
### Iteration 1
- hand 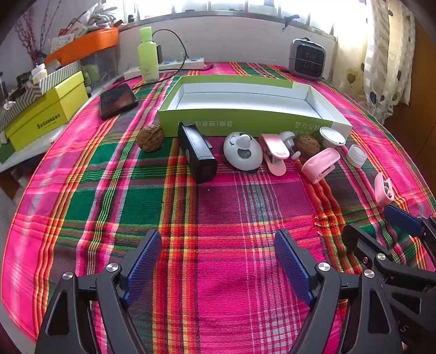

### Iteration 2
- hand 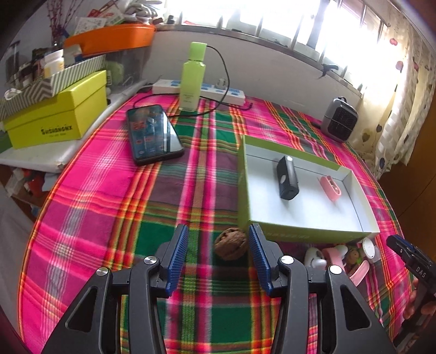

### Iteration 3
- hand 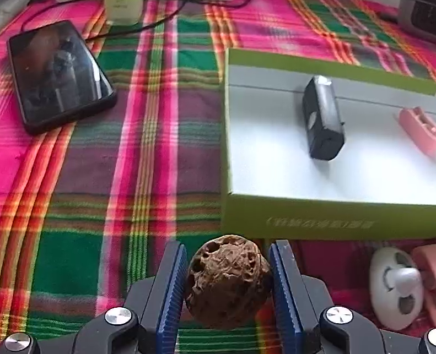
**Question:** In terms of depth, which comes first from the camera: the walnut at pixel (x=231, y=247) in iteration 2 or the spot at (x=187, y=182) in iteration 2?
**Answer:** Out of the walnut at pixel (x=231, y=247) in iteration 2 and the spot at (x=187, y=182) in iteration 2, closest to the camera is the walnut at pixel (x=231, y=247) in iteration 2.

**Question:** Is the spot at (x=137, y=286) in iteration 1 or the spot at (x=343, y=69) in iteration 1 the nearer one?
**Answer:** Of the spot at (x=137, y=286) in iteration 1 and the spot at (x=343, y=69) in iteration 1, the shallower in depth is the spot at (x=137, y=286) in iteration 1.


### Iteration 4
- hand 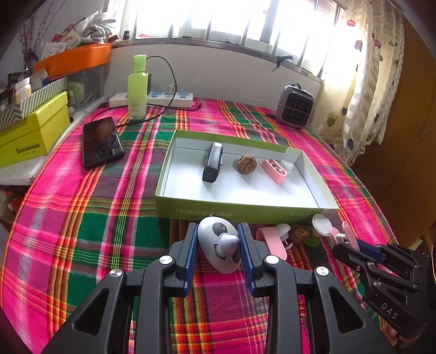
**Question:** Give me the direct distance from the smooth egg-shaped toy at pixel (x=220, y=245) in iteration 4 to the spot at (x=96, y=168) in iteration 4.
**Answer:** Taking depth into account, the smooth egg-shaped toy at pixel (x=220, y=245) in iteration 4 and the spot at (x=96, y=168) in iteration 4 are 229 mm apart.

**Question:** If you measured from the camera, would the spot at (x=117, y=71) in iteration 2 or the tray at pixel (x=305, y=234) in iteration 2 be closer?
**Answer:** The nearer to the camera, of the spot at (x=117, y=71) in iteration 2 and the tray at pixel (x=305, y=234) in iteration 2, is the tray at pixel (x=305, y=234) in iteration 2.

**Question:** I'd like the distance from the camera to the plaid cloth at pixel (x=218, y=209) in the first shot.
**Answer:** From where the picture was taken, the plaid cloth at pixel (x=218, y=209) in the first shot is about 133 mm away.

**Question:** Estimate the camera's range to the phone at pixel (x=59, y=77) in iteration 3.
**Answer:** The camera sees the phone at pixel (x=59, y=77) in iteration 3 at a depth of 247 mm.

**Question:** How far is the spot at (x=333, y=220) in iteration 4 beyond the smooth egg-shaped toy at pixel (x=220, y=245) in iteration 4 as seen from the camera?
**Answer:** The spot at (x=333, y=220) in iteration 4 sits deeper in the scene than the smooth egg-shaped toy at pixel (x=220, y=245) in iteration 4, by 125 mm.

